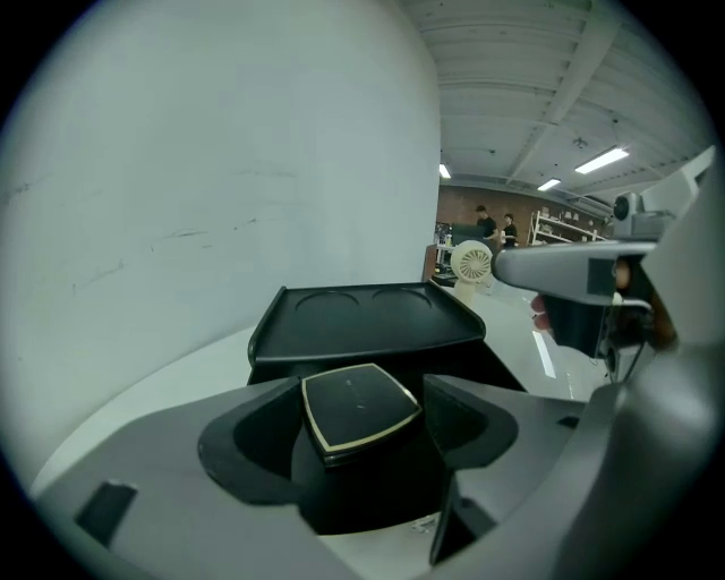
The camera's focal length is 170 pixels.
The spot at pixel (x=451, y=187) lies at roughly 391.8 centimeters from the camera.
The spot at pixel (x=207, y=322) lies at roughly 22.5 centimeters from the camera.
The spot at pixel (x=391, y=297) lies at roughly 25.3 centimeters from the camera.
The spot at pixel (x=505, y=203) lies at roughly 335.9 centimeters from the camera.
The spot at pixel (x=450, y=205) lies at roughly 403.9 centimeters from the camera.
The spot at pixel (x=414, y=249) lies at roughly 103.4 centimeters from the camera.
